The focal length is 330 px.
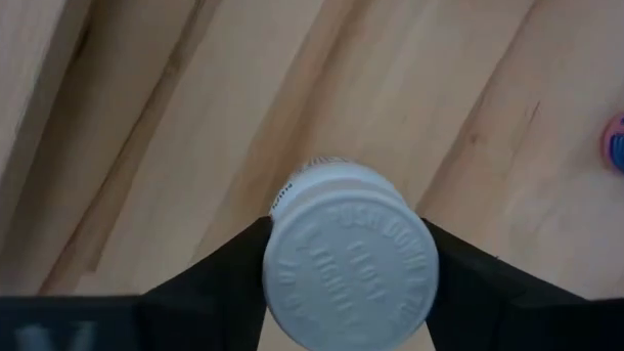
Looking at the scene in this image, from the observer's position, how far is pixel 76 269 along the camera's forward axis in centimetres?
16.7

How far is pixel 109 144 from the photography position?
0.161 meters

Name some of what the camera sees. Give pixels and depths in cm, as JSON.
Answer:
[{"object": "white-capped white aspirin bottle", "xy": [348, 265], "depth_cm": 8.2}]

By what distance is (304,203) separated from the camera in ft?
0.269

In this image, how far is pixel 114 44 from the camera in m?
0.155

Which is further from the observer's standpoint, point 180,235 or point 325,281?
point 180,235

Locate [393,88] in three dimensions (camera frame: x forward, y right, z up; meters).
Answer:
(0.169, 0.041, 0.044)

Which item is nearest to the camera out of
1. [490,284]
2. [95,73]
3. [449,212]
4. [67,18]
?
[490,284]

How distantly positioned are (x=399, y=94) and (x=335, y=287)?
0.386ft

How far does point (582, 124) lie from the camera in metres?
0.179

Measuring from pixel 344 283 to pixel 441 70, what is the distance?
0.133 m

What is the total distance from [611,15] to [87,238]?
29.5cm

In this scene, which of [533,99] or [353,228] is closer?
[353,228]

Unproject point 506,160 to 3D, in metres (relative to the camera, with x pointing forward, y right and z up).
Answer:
(0.178, 0.106, 0.008)

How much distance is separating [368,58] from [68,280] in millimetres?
190

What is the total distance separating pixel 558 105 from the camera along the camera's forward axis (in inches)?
6.96

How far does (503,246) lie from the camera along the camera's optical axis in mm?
184

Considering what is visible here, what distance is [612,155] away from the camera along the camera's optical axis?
17.5cm
